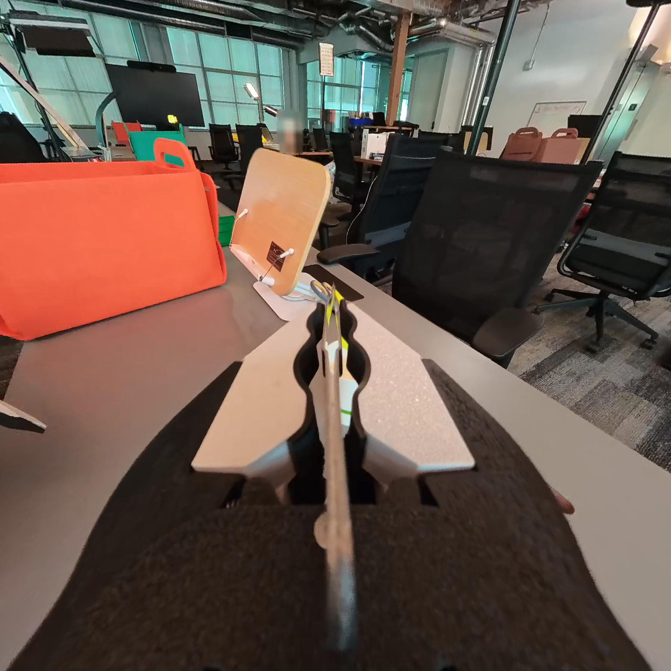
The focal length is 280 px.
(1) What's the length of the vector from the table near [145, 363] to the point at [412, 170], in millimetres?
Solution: about 1202 millimetres
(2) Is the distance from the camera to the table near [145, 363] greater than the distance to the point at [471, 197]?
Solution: no
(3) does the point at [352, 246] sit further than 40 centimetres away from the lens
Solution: yes
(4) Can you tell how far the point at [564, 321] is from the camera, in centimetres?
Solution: about 194.8 centimetres
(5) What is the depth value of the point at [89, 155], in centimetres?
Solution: about 107.5 centimetres
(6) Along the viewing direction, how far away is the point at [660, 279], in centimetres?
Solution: about 142.1 centimetres
